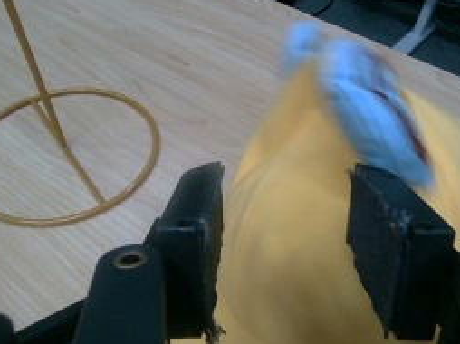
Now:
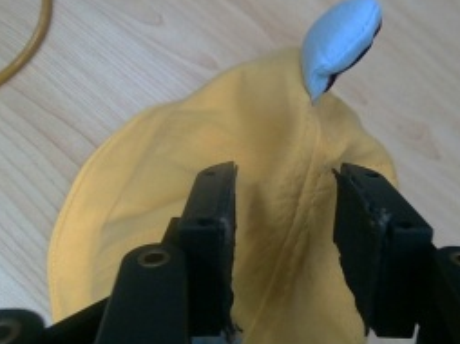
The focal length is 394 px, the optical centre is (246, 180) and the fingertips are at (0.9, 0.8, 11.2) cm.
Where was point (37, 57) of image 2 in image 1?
[150, 176]
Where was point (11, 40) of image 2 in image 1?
[132, 167]
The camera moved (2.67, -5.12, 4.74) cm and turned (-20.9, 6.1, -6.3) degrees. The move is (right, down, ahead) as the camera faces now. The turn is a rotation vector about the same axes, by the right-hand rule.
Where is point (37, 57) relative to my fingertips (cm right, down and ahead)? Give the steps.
Same point in image 1: (150, 176)
Lens distortion: small
Without the rotation = (150, 176) rotated by (20.9, -6.1, 6.3) degrees = (104, 7)
Disparity in x = 104 - 37 = 67 px
Pixels from centre = 104 - 246 = -142 px
Depth = (focal length * move right - pixels from centre * move ahead) / disparity = (394 * 2.67 - (-142) * 4.74) / 67 = (1051.98 - (-673.08)) / 67 = 1725.06 / 67 = 25.7 cm
Right of the camera ≈ -13.8 cm
Down from the camera ≈ -8.1 cm
Offset = (right, down, depth) - fingertips = (-13.8, -8.1, 25.7) - (0.9, 0.8, 11.2) = (-14.7, -8.9, 14.5) cm
Would the fingertips close on that exact spot? no
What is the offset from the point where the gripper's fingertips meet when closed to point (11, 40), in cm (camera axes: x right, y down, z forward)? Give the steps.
Same point in image 1: (132, 167)
Lens distortion: small
Without the rotation = (132, 167) rotated by (20.9, -6.1, 6.3) degrees = (83, -6)
Disparity in x = 83 - 11 = 72 px
Pixels from centre = 83 - 246 = -163 px
Depth = (focal length * move right - pixels from centre * move ahead) / disparity = (394 * 2.67 - (-163) * 4.74) / 72 = (1051.98 - (-772.62)) / 72 = 1824.6 / 72 = 25.3 cm
Right of the camera ≈ -15.2 cm
Down from the camera ≈ -9.1 cm
Offset = (right, down, depth) - fingertips = (-15.2, -9.1, 25.3) - (0.9, 0.8, 11.2) = (-16.1, -9.9, 14.1) cm
Would the fingertips close on that exact spot? no
